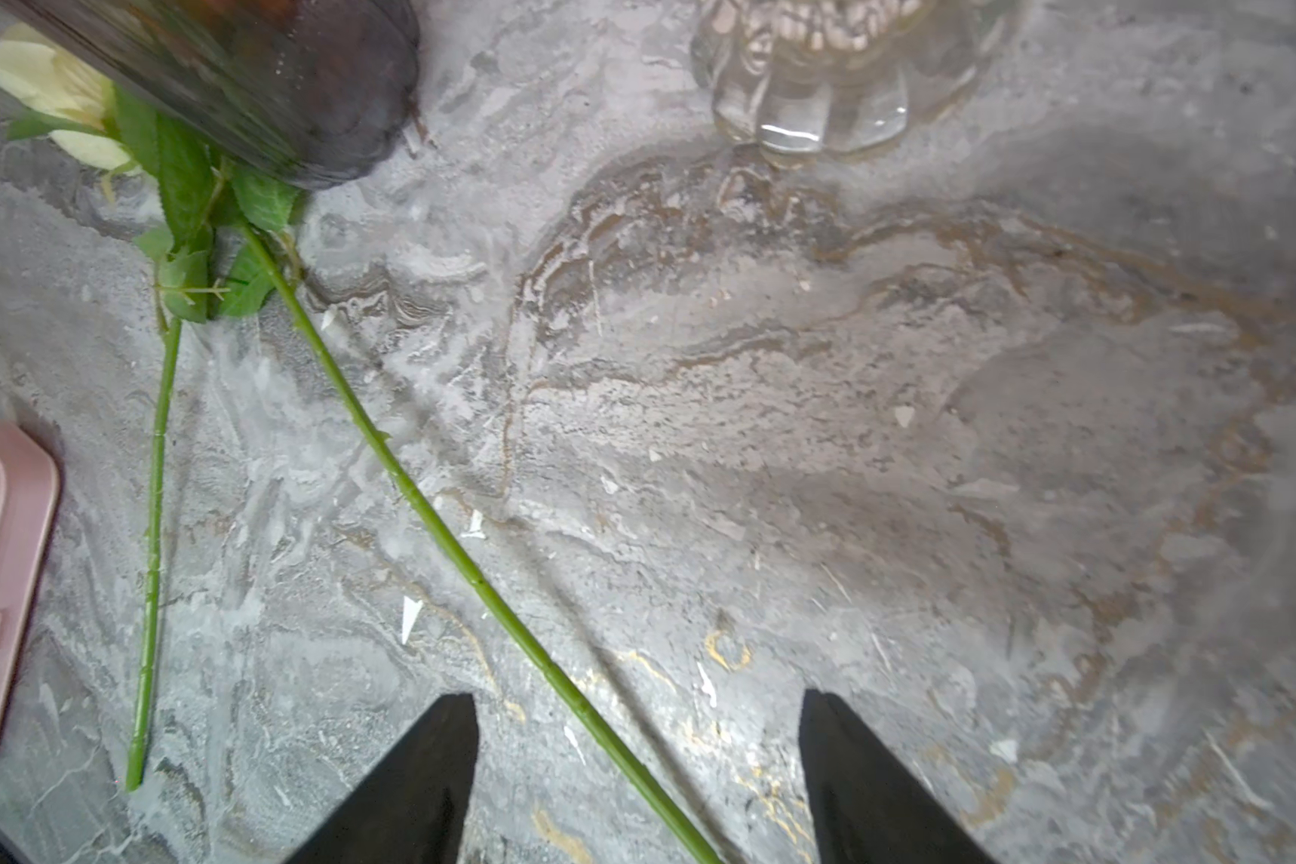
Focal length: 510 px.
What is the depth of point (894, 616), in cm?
14.6
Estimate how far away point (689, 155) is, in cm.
17.4
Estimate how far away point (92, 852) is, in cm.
28.6
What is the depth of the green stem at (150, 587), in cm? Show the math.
True size ≈ 23.5 cm
Edges: (135, 788), (172, 316)
Size in pixels = √((172 − 135)² + (788 − 316)²) = 473 px
Depth = focal length × true size ÷ size in pixels = 510 × 23.5 ÷ 473 = 25.3 cm
